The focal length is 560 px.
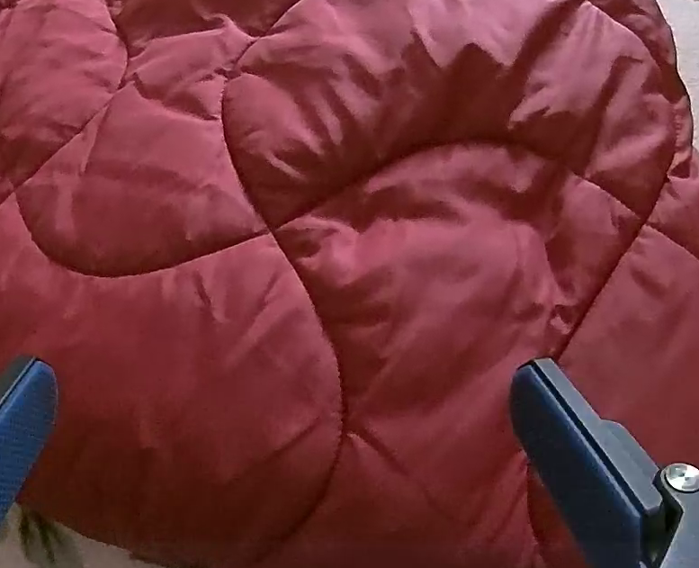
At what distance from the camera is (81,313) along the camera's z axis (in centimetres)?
17.5

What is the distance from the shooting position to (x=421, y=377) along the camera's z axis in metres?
0.164

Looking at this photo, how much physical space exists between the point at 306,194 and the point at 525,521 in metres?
0.132

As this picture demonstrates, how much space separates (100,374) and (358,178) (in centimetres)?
11.2

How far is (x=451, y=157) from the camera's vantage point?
7.69 inches

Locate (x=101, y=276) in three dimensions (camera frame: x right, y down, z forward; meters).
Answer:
(-0.086, -0.001, 0.181)

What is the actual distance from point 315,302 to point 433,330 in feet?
0.126

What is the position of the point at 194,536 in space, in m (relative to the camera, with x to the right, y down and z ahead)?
(-0.047, 0.083, 0.162)

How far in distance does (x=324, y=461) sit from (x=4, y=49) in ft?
0.940

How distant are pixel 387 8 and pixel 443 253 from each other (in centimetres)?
11.0

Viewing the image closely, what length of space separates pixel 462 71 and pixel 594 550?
0.170m

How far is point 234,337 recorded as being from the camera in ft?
0.558

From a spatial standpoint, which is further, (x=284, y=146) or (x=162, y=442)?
(x=284, y=146)

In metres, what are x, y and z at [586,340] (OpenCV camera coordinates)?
(0.079, 0.021, 0.173)

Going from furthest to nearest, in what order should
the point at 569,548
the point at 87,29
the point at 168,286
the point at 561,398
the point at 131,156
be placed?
1. the point at 87,29
2. the point at 131,156
3. the point at 168,286
4. the point at 569,548
5. the point at 561,398

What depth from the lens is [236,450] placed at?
159mm

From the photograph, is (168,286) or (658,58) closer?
(168,286)

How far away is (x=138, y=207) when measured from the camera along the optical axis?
19.0cm

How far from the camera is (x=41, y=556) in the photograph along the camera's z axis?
0.225m

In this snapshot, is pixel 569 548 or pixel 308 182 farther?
pixel 308 182

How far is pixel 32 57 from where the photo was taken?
24.7 centimetres

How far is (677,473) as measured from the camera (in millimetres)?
77

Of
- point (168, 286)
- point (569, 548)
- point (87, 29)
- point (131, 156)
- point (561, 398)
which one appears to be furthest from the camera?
point (87, 29)
